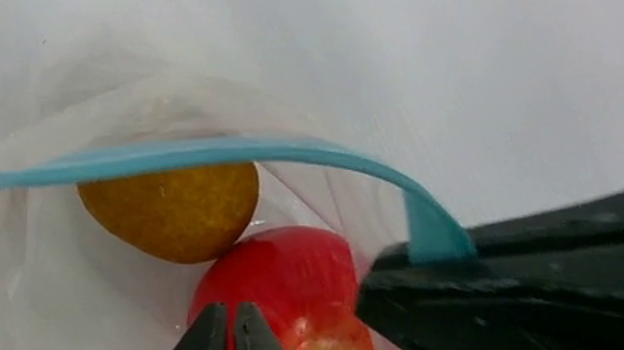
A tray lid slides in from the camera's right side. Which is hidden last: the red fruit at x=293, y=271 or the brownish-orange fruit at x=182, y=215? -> the brownish-orange fruit
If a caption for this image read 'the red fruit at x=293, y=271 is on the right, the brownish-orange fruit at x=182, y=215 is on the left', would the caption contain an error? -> no
